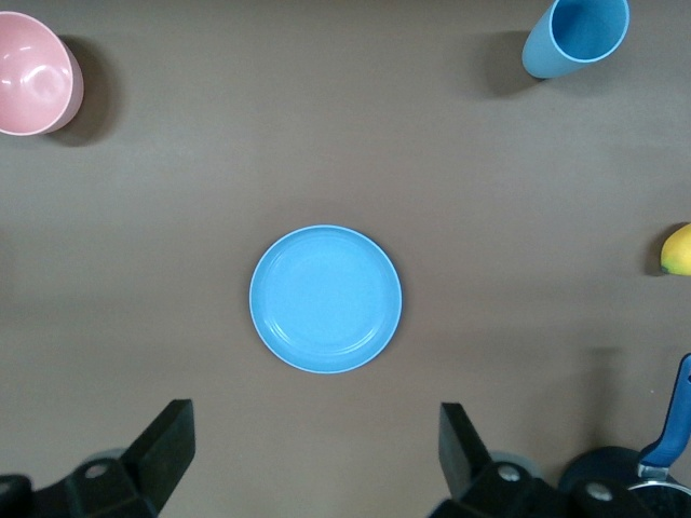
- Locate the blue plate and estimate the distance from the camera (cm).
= x=325, y=299, 56.7 centimetres
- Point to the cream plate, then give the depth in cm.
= Not visible
